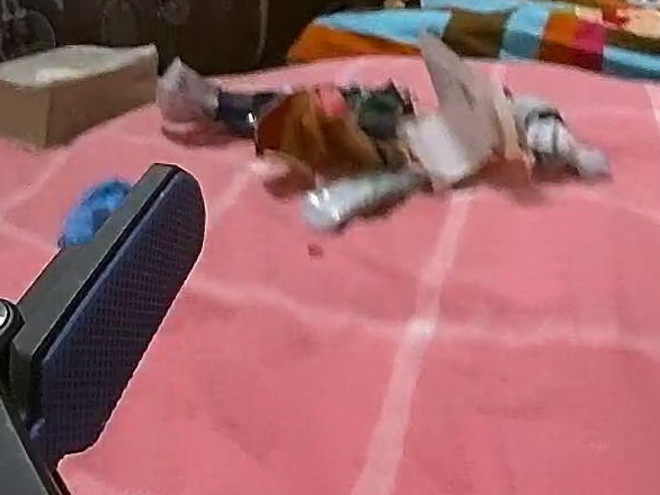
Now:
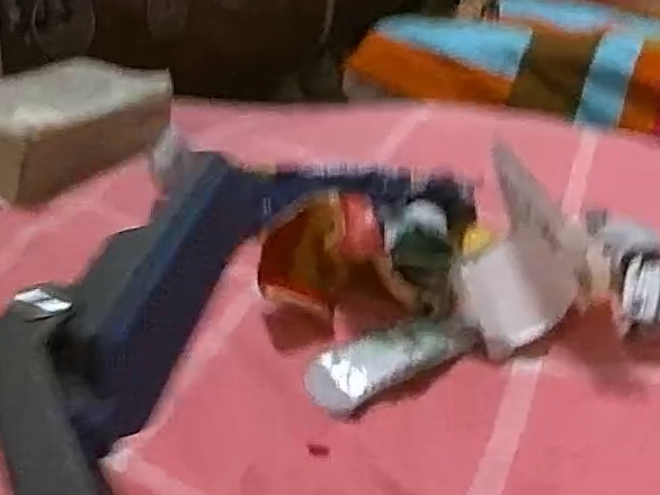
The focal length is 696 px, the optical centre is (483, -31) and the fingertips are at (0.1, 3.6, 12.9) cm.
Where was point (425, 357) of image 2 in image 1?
[386, 190]
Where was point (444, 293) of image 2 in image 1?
[395, 147]
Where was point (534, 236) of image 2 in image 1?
[456, 98]
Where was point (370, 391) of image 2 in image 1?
[349, 212]
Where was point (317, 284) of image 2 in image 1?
[300, 153]
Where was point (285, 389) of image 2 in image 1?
[286, 221]
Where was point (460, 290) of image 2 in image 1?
[407, 144]
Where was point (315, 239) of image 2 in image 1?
[296, 120]
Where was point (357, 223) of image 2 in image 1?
[328, 98]
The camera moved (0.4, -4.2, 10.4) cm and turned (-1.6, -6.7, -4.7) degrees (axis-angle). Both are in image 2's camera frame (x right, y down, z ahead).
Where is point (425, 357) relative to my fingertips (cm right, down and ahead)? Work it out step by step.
Same point in image 1: (386, 190)
Lens distortion: too large to triangulate
Depth by eye ≈ 20.7 cm
Right of the camera ≈ -2.0 cm
Down from the camera ≈ 13.1 cm
From the fingertips = (right, down, depth) - fingertips = (-2.0, 13.1, 20.7) - (0.1, 3.6, 12.9) = (-2.1, 9.5, 7.8) cm
Between the fingers? no
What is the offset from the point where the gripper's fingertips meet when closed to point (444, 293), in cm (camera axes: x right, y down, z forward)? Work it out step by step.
Same point in image 1: (395, 147)
Lens distortion: too large to triangulate
Depth by eye ≈ 22.9 cm
Right of the camera ≈ -1.4 cm
Down from the camera ≈ 11.6 cm
From the fingertips = (right, down, depth) - fingertips = (-1.4, 11.6, 22.9) - (0.1, 3.6, 12.9) = (-1.5, 8.0, 10.0) cm
Between the fingers? no
